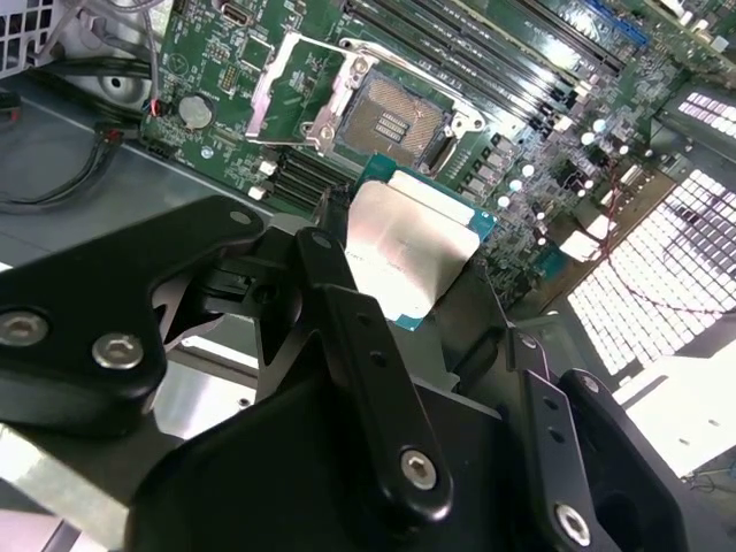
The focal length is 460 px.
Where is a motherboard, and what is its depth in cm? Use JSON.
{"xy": [512, 102], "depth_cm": 28.1}
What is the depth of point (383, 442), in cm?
6.4
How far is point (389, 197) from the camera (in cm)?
14.0
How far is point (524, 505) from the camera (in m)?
0.07
